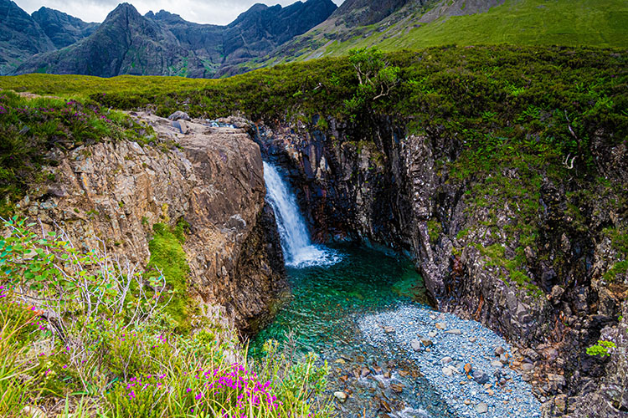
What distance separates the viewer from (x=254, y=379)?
13.5 feet

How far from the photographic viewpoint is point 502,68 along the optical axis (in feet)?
84.6

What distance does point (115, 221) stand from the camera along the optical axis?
33.3 feet

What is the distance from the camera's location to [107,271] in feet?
15.5

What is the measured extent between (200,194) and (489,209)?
60.1 ft

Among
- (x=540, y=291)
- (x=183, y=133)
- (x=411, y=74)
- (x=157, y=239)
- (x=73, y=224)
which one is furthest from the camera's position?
(x=411, y=74)

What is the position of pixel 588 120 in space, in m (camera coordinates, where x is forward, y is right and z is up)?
(16.80, 17.39, 5.60)

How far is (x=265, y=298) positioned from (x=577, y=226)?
19.1 m

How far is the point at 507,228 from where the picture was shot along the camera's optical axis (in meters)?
16.2

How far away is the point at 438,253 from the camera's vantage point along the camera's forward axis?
63.7 ft

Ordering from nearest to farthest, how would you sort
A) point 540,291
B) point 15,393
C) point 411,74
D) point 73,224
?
1. point 15,393
2. point 73,224
3. point 540,291
4. point 411,74

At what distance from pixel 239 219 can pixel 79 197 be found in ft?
28.4

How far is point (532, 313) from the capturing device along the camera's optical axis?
44.8 ft

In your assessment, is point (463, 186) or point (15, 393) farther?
point (463, 186)

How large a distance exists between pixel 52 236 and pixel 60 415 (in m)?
2.70

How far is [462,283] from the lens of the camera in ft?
56.5

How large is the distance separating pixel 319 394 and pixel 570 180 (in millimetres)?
20036

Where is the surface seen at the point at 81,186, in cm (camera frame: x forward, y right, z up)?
(944, -828, 82)

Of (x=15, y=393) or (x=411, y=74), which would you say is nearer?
(x=15, y=393)

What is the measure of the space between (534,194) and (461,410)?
13.3 m

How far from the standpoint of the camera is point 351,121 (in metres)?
28.0

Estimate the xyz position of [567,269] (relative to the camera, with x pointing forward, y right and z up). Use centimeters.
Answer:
(1449, 1386, -332)

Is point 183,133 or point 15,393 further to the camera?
point 183,133
